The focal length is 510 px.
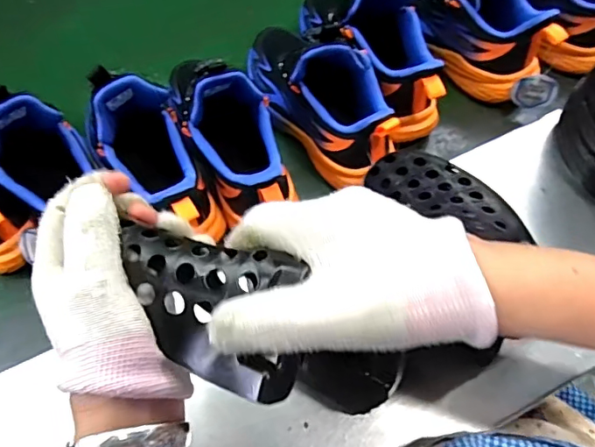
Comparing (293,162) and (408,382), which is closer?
(408,382)

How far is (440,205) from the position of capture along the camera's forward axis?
35.2 centimetres

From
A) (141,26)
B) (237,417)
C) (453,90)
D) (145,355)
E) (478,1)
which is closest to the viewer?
(145,355)

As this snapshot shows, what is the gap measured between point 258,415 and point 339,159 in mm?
258

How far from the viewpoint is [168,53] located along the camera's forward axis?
0.94 meters

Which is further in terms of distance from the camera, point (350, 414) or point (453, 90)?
point (453, 90)

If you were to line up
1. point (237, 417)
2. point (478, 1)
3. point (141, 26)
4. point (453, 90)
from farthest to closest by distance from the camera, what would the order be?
point (141, 26) > point (453, 90) > point (478, 1) > point (237, 417)

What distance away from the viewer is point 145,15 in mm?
899

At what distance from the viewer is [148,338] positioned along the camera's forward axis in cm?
23.6

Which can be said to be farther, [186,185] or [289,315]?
[186,185]

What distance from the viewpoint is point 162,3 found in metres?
0.91

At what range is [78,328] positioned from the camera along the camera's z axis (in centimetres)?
22.9

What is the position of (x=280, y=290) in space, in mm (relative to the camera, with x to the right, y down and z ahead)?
(-7, 29, 217)

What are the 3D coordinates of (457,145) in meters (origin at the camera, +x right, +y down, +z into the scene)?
(0.185, -0.090, 0.591)

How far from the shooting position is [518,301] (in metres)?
0.21

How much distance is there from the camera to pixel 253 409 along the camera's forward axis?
428mm

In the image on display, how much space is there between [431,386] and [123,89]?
0.37 meters

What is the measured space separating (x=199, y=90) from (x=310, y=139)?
0.14 m

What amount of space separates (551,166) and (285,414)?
0.39 m

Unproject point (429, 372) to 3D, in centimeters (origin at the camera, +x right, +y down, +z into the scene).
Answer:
(11.4, 12.9, 44.3)

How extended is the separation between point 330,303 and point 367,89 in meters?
0.35

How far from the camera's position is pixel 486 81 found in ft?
1.94

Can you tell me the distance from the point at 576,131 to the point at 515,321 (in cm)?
39.0
